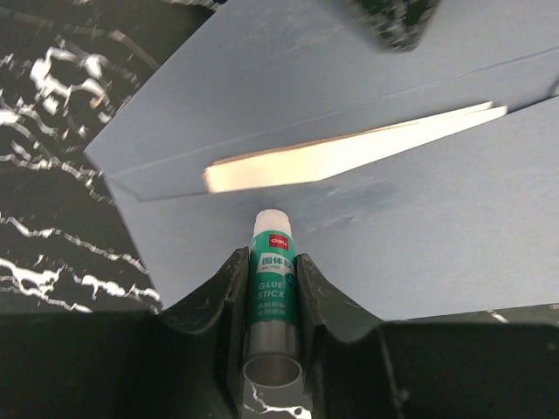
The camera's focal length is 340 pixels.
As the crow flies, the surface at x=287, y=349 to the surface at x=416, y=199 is 9 centimetres.
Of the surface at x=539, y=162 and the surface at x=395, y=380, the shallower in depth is the surface at x=395, y=380.
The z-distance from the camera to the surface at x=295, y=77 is 15 centimetres.
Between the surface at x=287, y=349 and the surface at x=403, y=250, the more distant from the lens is the surface at x=403, y=250.
